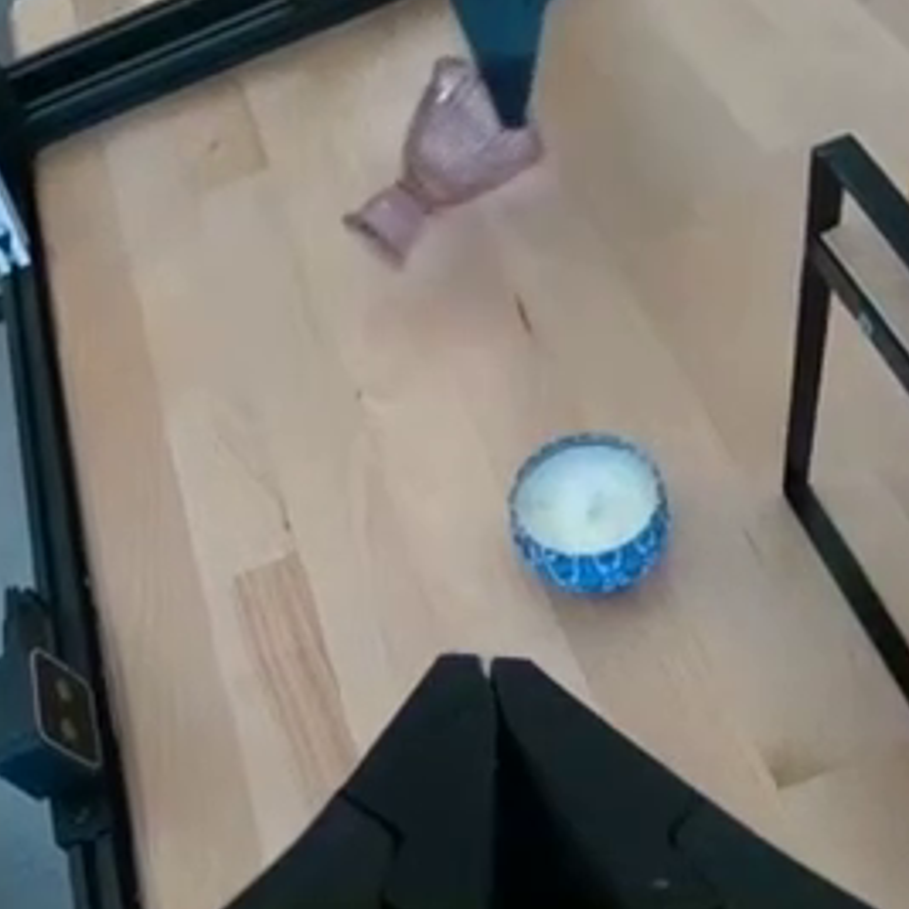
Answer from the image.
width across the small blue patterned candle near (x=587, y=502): 6.0cm.
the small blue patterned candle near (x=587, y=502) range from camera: 44.0cm.
